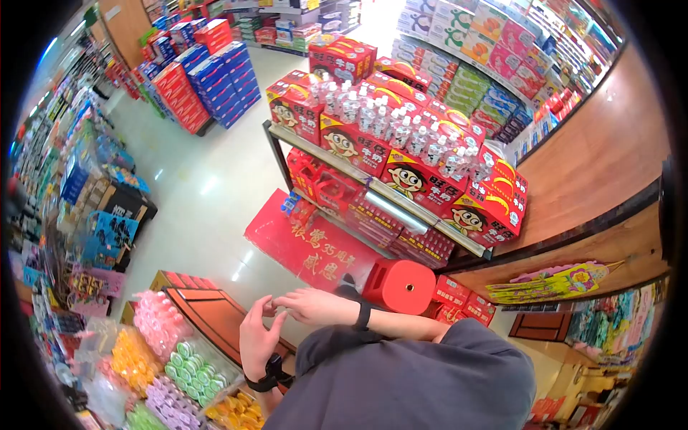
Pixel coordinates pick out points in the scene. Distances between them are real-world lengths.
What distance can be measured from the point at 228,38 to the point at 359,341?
8.041 feet

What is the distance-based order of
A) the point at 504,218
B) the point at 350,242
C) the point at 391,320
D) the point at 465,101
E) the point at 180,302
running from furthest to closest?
1. the point at 465,101
2. the point at 350,242
3. the point at 180,302
4. the point at 504,218
5. the point at 391,320

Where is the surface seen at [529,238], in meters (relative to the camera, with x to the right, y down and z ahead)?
(0.693, 0.104, 0.586)

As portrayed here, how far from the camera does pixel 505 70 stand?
48.44 inches

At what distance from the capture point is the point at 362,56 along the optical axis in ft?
2.59

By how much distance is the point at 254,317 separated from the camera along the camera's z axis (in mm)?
352

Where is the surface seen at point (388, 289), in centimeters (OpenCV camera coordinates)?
(24.6, 42.4, 110.2)

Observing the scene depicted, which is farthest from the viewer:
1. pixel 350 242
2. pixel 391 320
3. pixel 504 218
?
pixel 350 242

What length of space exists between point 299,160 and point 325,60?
0.61m

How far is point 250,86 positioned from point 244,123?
1.550ft

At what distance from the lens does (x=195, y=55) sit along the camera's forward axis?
1.22 m

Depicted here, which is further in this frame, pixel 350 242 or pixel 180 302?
pixel 350 242

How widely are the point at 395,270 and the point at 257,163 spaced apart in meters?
1.43

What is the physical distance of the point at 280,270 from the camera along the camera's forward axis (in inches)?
60.36

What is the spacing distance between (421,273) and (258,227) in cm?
120.3

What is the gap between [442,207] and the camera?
2.523 ft

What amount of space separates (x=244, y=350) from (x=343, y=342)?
23.6 centimetres

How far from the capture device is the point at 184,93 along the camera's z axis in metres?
1.42

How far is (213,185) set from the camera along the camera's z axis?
1983 mm

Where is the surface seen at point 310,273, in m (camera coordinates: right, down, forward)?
(-0.231, 0.457, 1.550)

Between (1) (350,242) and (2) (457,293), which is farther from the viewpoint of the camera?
(1) (350,242)

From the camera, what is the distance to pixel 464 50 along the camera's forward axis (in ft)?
4.46

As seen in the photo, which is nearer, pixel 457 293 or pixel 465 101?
pixel 457 293
